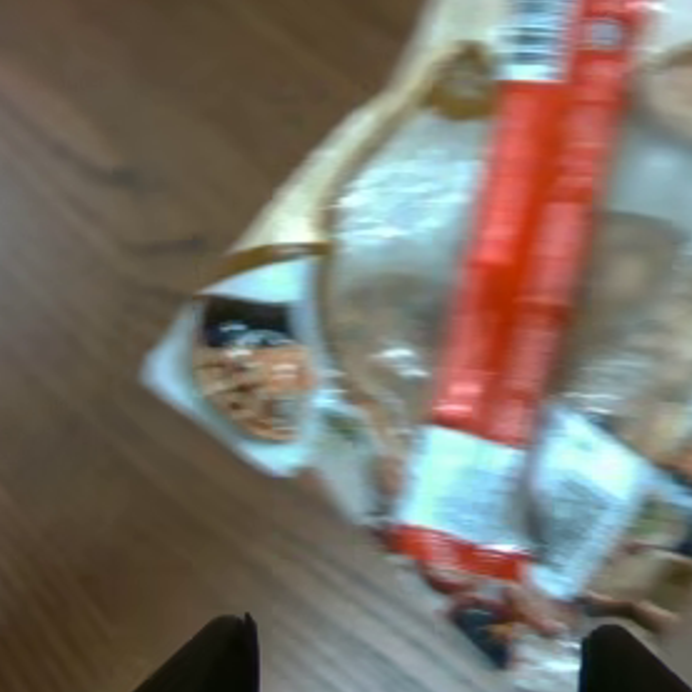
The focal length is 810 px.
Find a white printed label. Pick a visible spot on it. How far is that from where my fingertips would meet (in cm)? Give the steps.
Where the fingertips would meet: at (423, 664), depth ≈ 9.5 cm
White printed label: at (590, 473), depth ≈ 18.9 cm
Ahead = object depth - fingertip depth = 18.9 - 9.5 = 9.4 cm
Right of the fingertips ≈ 3.9 cm
Down from the fingertips ≈ -1.0 cm
Total distance = √(ahead² + right² + down²) = √(9.4² + 3.9² + (-1.0)²) = 10.2 cm
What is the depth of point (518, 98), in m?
0.189
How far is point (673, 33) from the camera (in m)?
0.184
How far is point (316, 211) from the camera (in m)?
0.223
